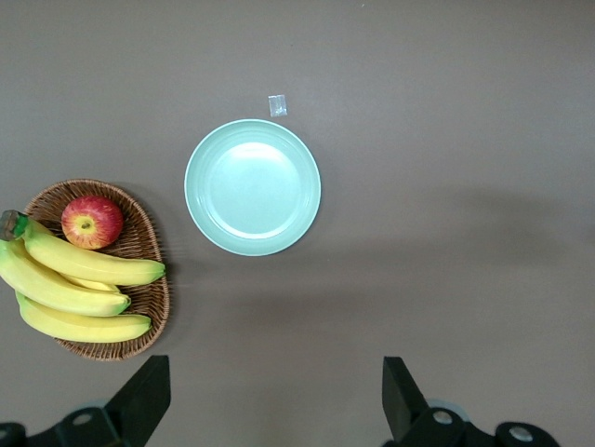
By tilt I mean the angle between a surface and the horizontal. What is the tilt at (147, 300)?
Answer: Around 14 deg
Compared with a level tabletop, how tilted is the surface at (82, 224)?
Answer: Around 13 deg
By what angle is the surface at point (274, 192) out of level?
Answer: Around 1 deg
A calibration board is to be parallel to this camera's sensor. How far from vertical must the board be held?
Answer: Around 82 deg
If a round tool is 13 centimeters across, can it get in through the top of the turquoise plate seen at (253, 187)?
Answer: Yes
